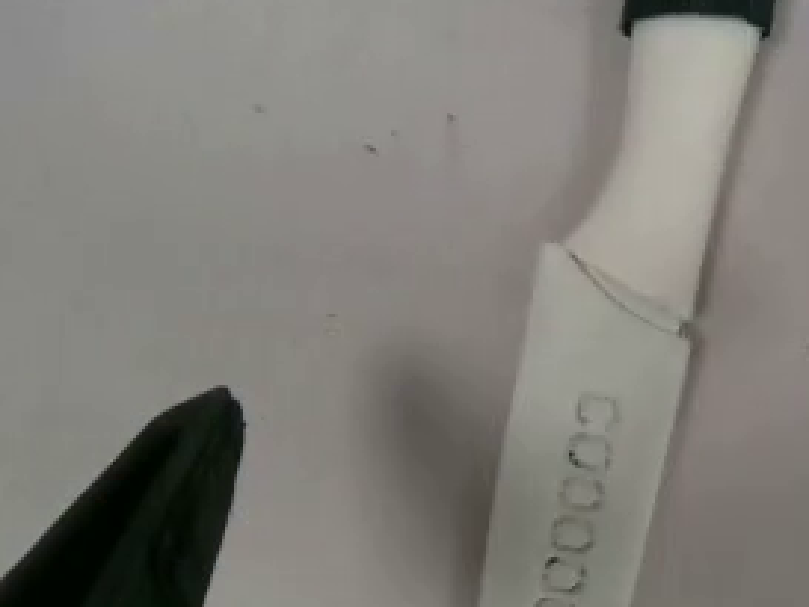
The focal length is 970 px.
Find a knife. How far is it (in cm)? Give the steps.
Position in the image: (620, 276)
Opposite edges: (520, 375), (673, 411)
Size in pixels = √((673 − 520)² + (411 − 375)²) = 157 px
Real size ≈ 2.3 cm
Depth = focal length × real size ÷ size in pixels = 970 × 2.3 ÷ 157 = 14.2 cm
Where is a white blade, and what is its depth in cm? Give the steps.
Position in the image: (606, 344)
Opposite edges: (486, 562), (632, 591)
Size in pixels = √((632 − 486)² + (591 − 562)²) = 149 px
Real size ≈ 2.3 cm
Depth = focal length × real size ÷ size in pixels = 970 × 2.3 ÷ 149 = 15.0 cm
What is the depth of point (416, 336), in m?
0.143
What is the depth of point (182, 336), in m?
0.142
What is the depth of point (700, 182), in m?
0.136
